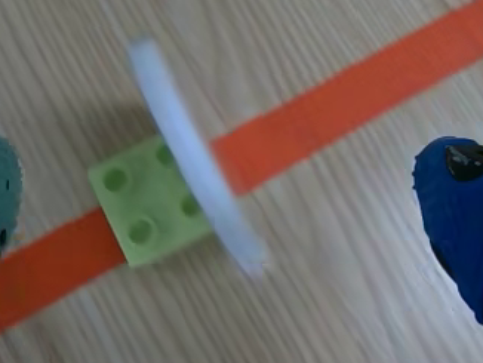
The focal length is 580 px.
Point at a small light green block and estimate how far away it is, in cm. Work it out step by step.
Pixel: (154, 215)
Endpoints: (123, 152), (172, 251)
Span in the image = √((172 − 123)² + (251 − 152)²) = 110 px
Physical span ≈ 3.6 cm
Depth = focal length × physical span / span in the image = 580 × 3.6 / 110 = 19.0 cm
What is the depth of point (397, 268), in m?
0.190
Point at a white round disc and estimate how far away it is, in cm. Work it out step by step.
Pixel: (154, 70)
Endpoints: (133, 42), (255, 271)
Span in the image = √((255 − 133)² + (271 − 42)²) = 259 px
Physical span ≈ 8.9 cm
Depth = focal length × physical span / span in the image = 580 × 8.9 / 259 = 19.9 cm
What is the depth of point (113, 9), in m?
0.207
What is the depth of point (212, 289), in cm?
18.6
